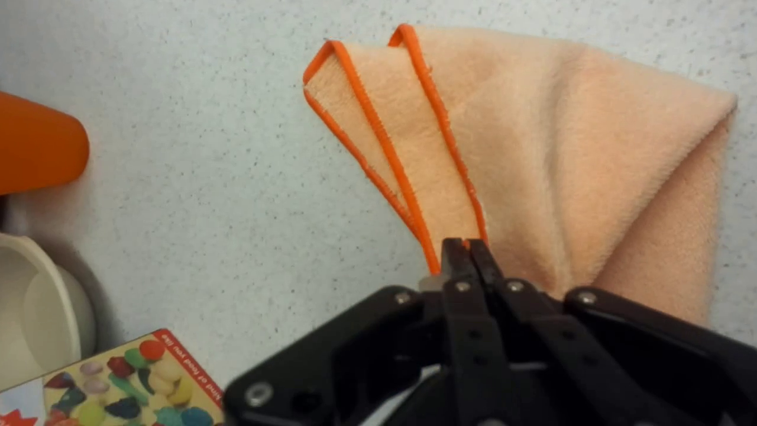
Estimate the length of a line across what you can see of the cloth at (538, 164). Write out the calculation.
True span ≈ 18.3 cm
Edges: (328, 126), (718, 197)
Span in pixels = sqrt((718 - 328)^2 + (197 - 126)^2) = 396 px
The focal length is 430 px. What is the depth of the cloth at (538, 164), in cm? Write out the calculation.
Distance = focal length * true span / span in pixels = 430 * 18.3 / 396 = 19.9 cm
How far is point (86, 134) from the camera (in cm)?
31.9
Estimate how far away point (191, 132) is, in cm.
28.4
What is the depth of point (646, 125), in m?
0.177
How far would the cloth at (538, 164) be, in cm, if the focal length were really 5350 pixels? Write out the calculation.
Distance = focal length * true span / span in pixels = 5350 * 18.3 / 396 = 247.2 cm
